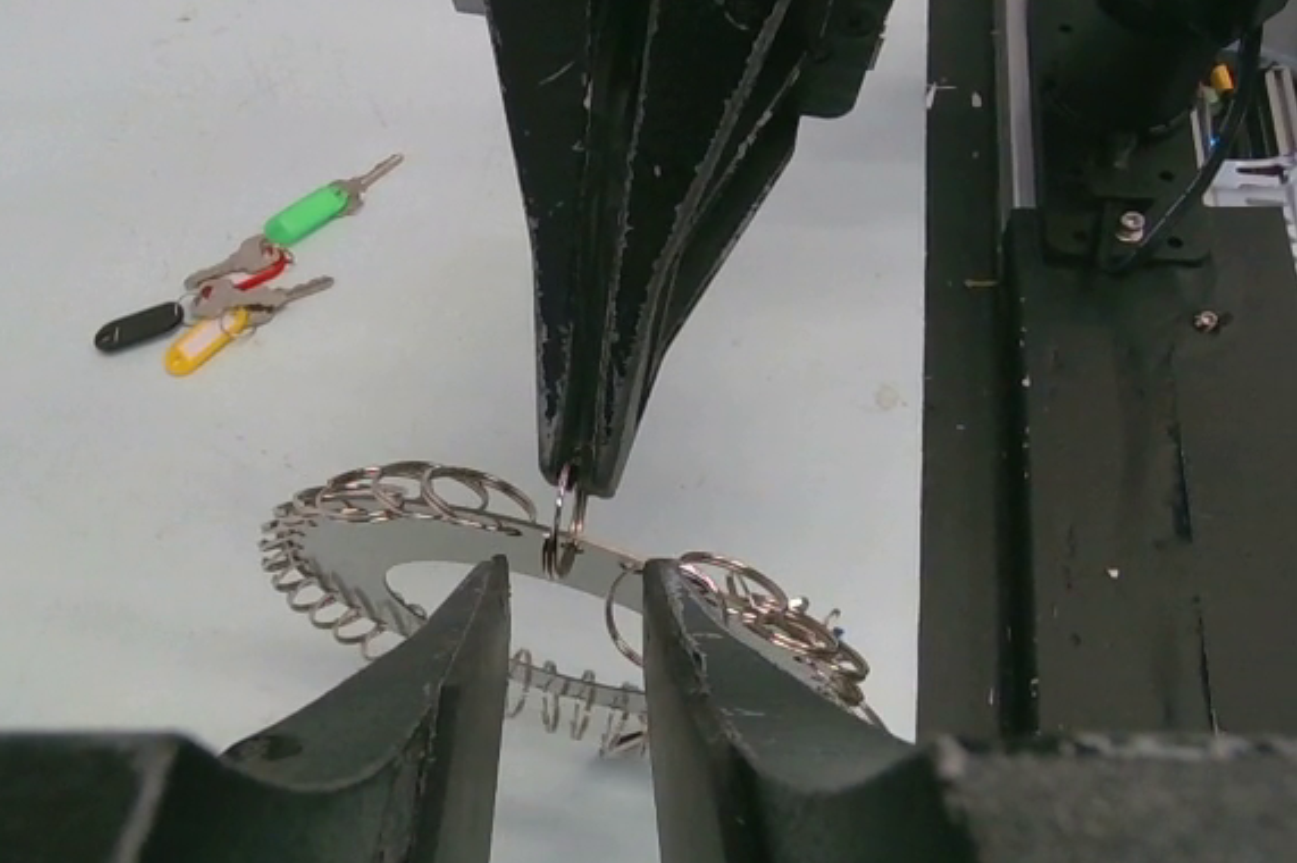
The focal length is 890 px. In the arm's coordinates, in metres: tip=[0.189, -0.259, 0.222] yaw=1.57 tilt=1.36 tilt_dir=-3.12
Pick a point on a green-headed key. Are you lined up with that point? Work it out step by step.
Green-headed key: pixel (339, 198)
Going straight down, the gripper lands at: (649, 778)
Offset right in the picture ≈ -0.155 m
Offset up in the picture ≈ 0.302 m
Picture right, in the arm's axes = (cos(yaw), sin(yaw)) = (cos(1.57), sin(1.57)) = (0.001, 1.000)
Picture up, in the arm's axes = (-sin(yaw), cos(yaw)) = (-1.000, 0.001)
Move = offset right × picture right + offset up × picture up = -0.155 × (0.001, 1.000) + 0.302 × (-1.000, 0.001) = (-0.302, -0.155) m
New position = tip + move = (0.189, -0.259) + (-0.302, -0.155) = (-0.113, -0.414) m
Distance to move = √((-0.302)² + (-0.155)²) = 0.339 m
Lined up (within 0.02 m)? 0.339 ≥ 0.02, so no
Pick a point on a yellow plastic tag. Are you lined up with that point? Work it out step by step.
Yellow plastic tag: pixel (207, 334)
Going straight down, the gripper lands at: (649, 778)
Offset right in the picture ≈ -0.215 m
Offset up in the picture ≈ 0.220 m
Picture right, in the arm's axes = (cos(yaw), sin(yaw)) = (cos(1.57), sin(1.57)) = (0.001, 1.000)
Picture up, in the arm's axes = (-sin(yaw), cos(yaw)) = (-1.000, 0.001)
Move = offset right × picture right + offset up × picture up = -0.215 × (0.001, 1.000) + 0.220 × (-1.000, 0.001) = (-0.220, -0.215) m
New position = tip + move = (0.189, -0.259) + (-0.220, -0.215) = (-0.031, -0.474) m
Distance to move = √((-0.220)² + (-0.215)²) = 0.308 m
Lined up (within 0.02 m)? 0.308 ≥ 0.02, so no
